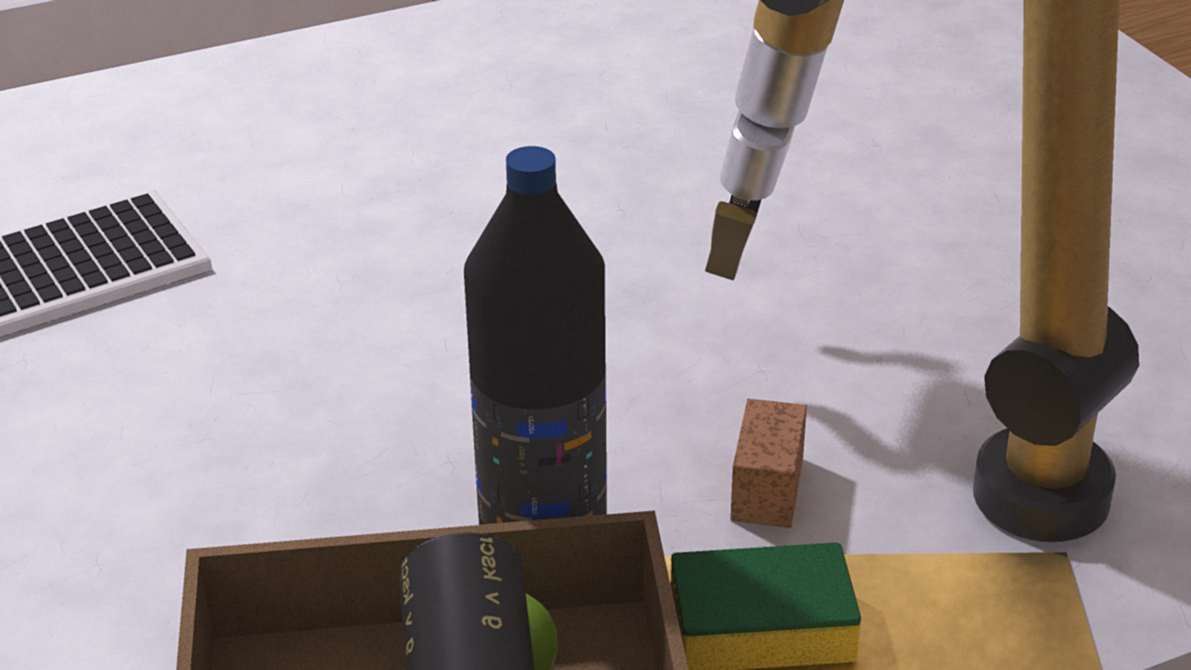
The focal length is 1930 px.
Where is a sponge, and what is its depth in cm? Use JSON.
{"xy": [766, 606], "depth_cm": 122.7}
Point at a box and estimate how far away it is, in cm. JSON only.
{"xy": [768, 462], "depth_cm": 132.7}
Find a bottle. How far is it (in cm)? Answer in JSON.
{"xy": [537, 354], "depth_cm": 118.1}
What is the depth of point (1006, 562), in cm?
131.5
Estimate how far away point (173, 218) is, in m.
1.656
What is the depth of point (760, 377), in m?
1.489
